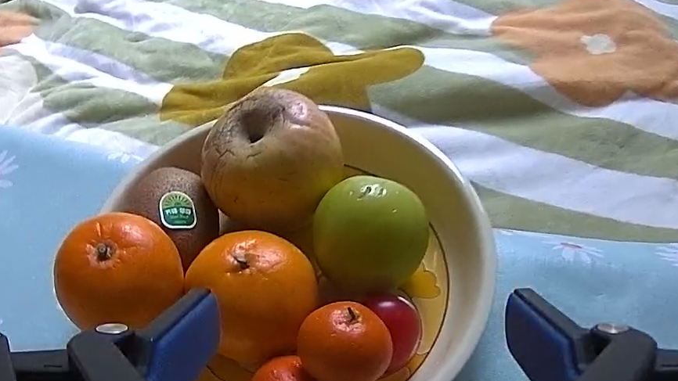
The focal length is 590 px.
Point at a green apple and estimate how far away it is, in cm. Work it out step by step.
Pixel: (369, 228)
Endpoints: (313, 233), (428, 233)
Size in pixels = 428 − 313 = 115 px
Physical size ≈ 5.1 cm
Distance from the camera = focal length × physical size ÷ size in pixels = 590 × 5.1 ÷ 115 = 26.2 cm
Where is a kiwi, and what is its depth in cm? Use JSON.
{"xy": [169, 196], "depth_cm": 27.6}
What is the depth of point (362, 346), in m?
0.210
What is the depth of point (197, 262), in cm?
24.2
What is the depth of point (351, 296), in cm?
25.6
